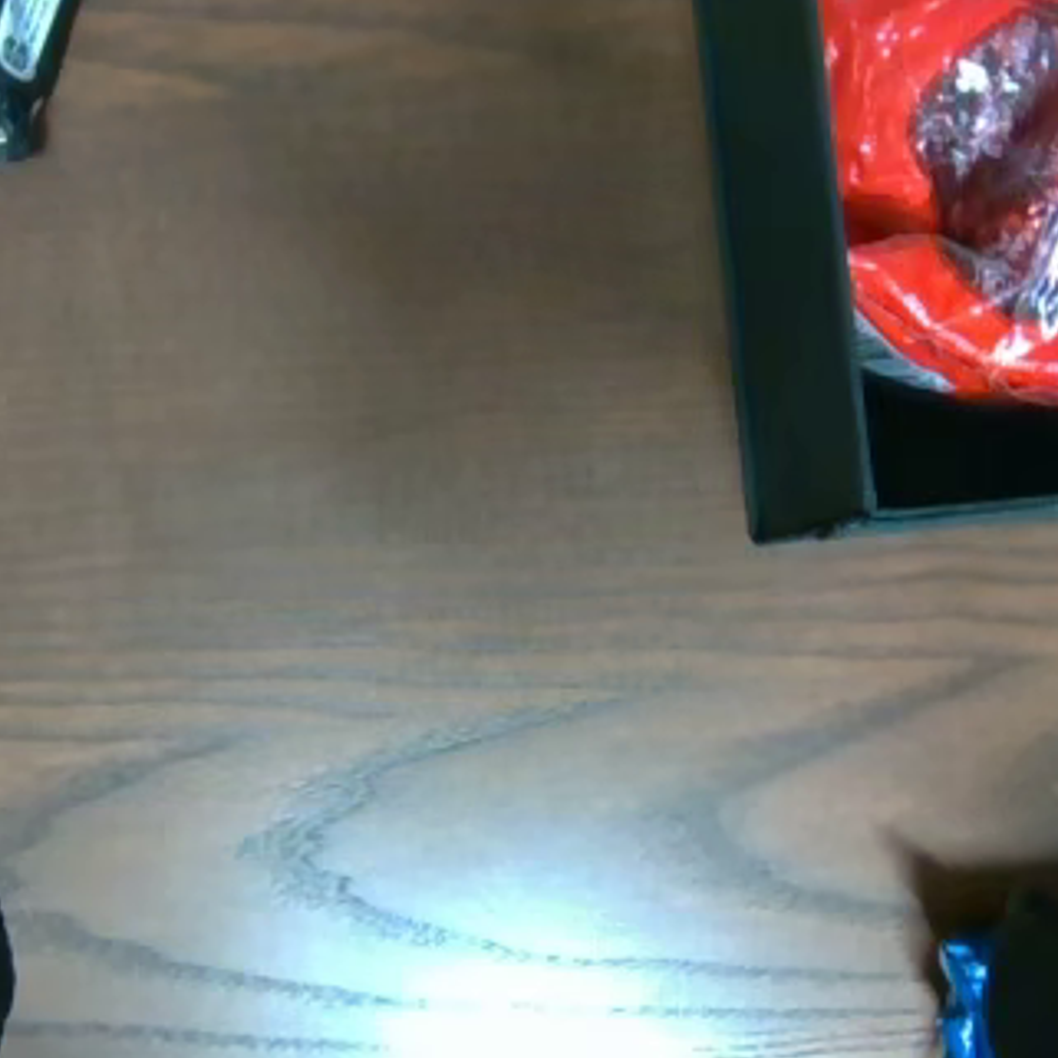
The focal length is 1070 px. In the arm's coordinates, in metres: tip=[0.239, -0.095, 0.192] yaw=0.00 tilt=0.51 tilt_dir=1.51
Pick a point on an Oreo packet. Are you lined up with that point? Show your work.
Oreo packet: pixel (14, 31)
Going straight down, the gripper lands at: (459, 721)
Error right in the image ≈ -0.120 m
Error up in the image ≈ 0.182 m
Image right, in the arm's axes = (cos(yaw), sin(yaw)) = (cos(0.00), sin(0.00)) = (1.000, 0.000)
Image up, in the arm's axes = (-sin(yaw), cos(yaw)) = (0.000, 1.000)
Move = error right · image right + error up · image up = -0.120 · (1.000, 0.000) + 0.182 · (0.000, 1.000) = (-0.120, 0.182) m
Goal = tip + move = (0.239, -0.095) + (-0.120, 0.182) = (0.119, 0.087) m
Distance to move = √((-0.120)² + 0.182²) = 0.218 m
Lined up (within 0.02 m)? 0.218 ≥ 0.02, so no
